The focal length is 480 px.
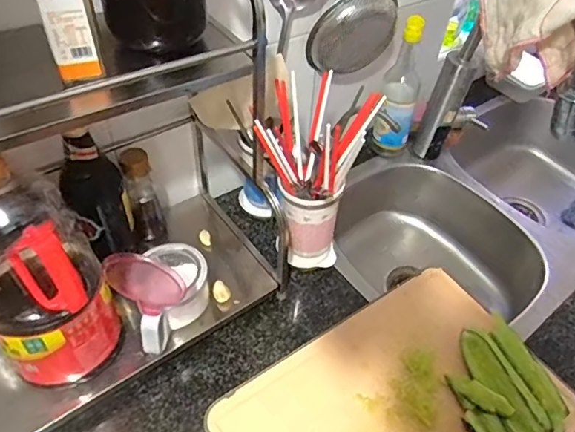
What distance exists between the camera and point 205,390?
1.961 feet

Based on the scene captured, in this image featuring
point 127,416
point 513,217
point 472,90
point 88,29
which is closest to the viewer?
point 88,29

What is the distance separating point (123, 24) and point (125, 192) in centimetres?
23.0

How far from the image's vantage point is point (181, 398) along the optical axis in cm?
58.9

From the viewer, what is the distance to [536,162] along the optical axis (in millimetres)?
1137

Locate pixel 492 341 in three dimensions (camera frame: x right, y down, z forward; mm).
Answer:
(271, 166, 623)

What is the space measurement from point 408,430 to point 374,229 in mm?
478

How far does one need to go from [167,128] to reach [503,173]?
34.23 inches

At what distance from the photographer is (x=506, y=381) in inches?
22.93

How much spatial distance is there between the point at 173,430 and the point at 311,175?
34.6cm

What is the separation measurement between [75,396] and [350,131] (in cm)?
45.1

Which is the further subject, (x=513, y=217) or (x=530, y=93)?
(x=530, y=93)

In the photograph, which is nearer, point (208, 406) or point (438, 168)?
point (208, 406)

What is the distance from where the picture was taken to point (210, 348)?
2.077 feet

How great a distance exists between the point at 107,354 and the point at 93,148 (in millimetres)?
227

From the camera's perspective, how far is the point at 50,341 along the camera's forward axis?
0.48 metres

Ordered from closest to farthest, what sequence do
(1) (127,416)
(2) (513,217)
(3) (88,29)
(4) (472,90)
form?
(3) (88,29) → (1) (127,416) → (2) (513,217) → (4) (472,90)

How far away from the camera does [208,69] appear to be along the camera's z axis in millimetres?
475

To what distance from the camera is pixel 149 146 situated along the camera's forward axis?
0.69m

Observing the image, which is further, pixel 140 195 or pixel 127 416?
pixel 140 195

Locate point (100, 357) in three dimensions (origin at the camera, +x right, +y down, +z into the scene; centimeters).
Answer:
(-20.1, 15.2, 54.9)

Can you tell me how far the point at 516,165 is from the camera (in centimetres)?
115.7

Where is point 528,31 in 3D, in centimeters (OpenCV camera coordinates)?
(32.0, -24.5, 59.9)
